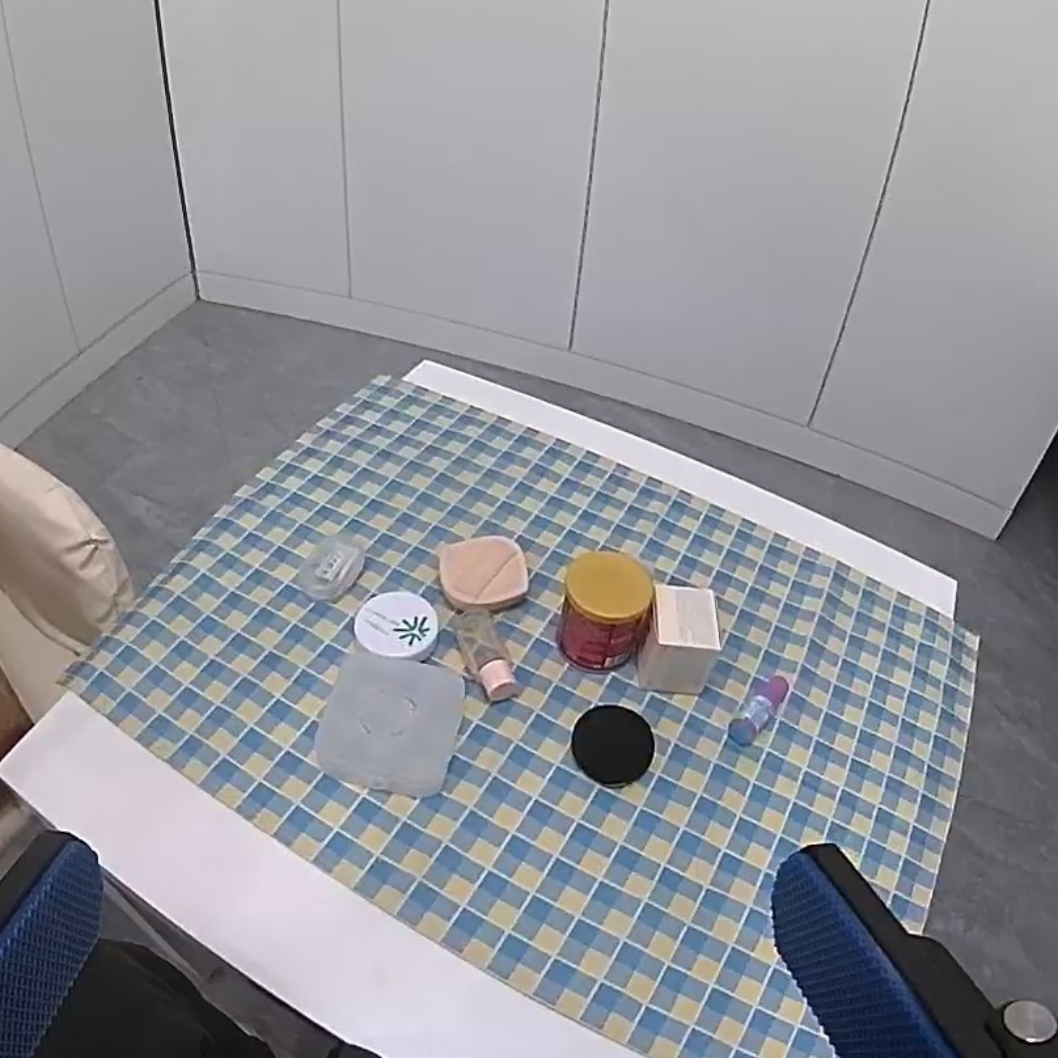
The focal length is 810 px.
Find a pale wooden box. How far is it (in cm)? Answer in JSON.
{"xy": [680, 639], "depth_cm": 48.6}
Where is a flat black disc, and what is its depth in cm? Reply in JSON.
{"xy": [612, 745], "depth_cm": 48.9}
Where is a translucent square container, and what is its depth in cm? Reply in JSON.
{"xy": [389, 728], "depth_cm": 47.5}
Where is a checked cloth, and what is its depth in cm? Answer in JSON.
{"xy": [559, 901], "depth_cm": 43.1}
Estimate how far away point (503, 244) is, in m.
1.343
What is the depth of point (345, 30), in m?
1.130
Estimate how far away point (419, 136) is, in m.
1.245
